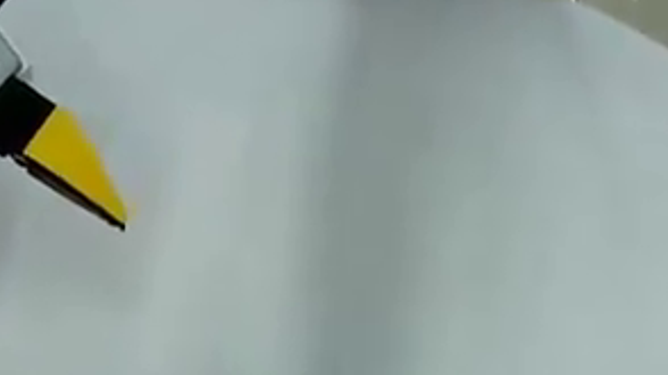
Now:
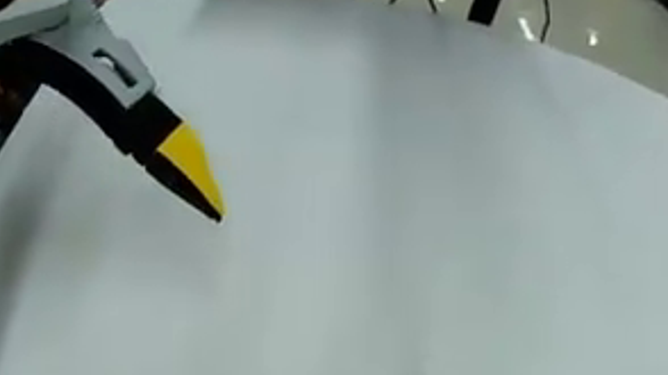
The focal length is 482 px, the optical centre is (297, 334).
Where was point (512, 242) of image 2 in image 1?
[504, 268]
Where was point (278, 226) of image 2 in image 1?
[200, 241]
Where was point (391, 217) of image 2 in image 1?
[348, 230]
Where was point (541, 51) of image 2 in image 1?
[575, 9]
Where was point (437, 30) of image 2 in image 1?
out of view
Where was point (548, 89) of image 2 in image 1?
[579, 58]
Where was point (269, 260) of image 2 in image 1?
[183, 289]
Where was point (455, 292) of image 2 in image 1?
[417, 338]
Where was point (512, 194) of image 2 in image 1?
[515, 200]
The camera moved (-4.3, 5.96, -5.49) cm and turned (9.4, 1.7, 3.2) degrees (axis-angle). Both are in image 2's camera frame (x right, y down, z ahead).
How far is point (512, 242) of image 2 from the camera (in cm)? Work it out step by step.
In image 1: (504, 268)
Lens distortion: too large to triangulate
Depth by eye ≈ 29.2 cm
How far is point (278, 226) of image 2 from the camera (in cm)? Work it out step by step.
In image 1: (200, 241)
Lens distortion: small
Without the rotation = (200, 241) rotated by (-9.4, -1.7, -3.2) degrees = (184, 327)
Parallax in y = 327 - 226 = 101 px
Pixels from centre = 327 - 334 = -7 px
Depth = (focal length × move down - pixels from centre × move ahead) / parallax = (482 × 5.96 - (-7) × (-5.49)) / 101 = (2872.72 - 38.43) / 101 = 2834.29 / 101 = 28.1 cm
